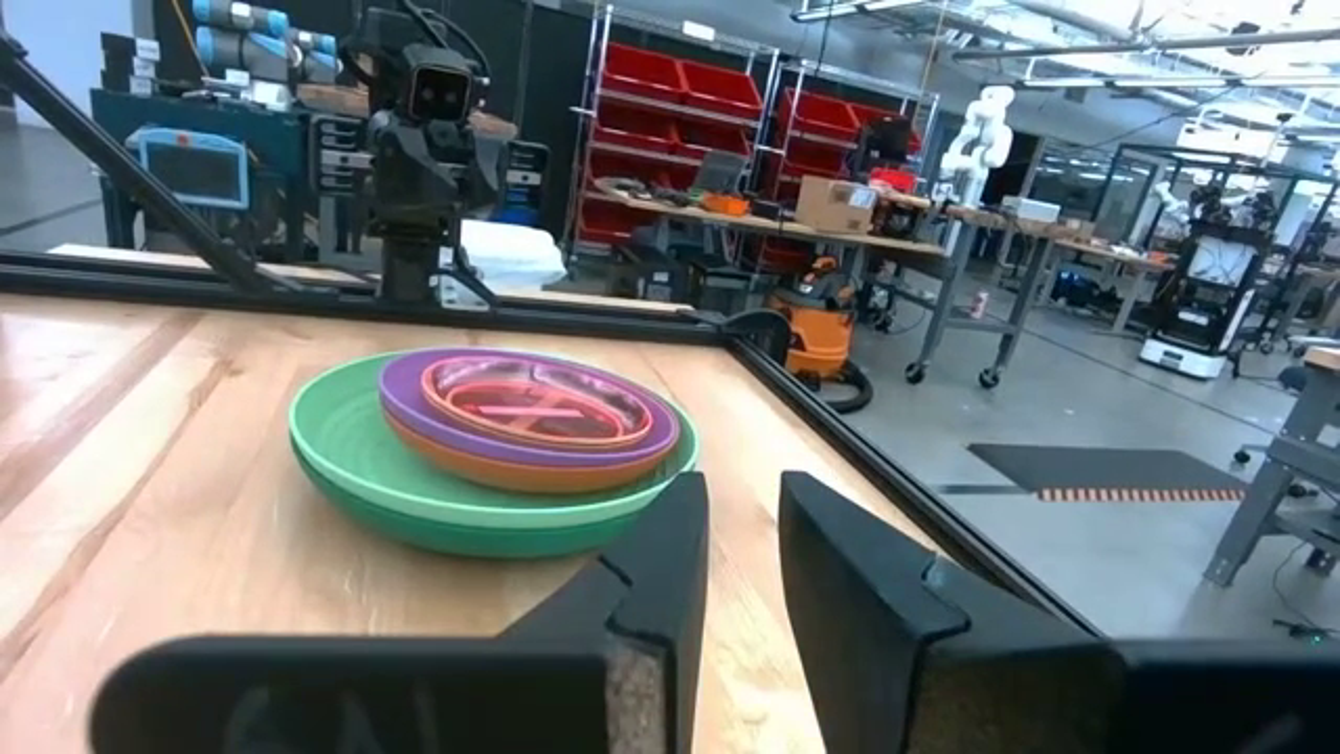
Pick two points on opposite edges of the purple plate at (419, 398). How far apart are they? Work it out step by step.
True size ≈ 18.7 cm
Opposite edges: (380, 390), (677, 427)
Size in the image = √((677 - 380)² + (427 - 390)²) = 299 px
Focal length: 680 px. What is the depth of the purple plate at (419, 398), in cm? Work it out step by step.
Depth = focal length · true size / size in the image = 680 · 18.7 / 299 = 42.5 cm
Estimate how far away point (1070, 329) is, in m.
5.976
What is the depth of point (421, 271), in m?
0.691
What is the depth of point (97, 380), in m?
0.470
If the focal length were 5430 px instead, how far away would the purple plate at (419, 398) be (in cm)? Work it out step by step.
Depth = focal length · true size / size in the image = 5430 · 18.7 / 299 = 339.6 cm
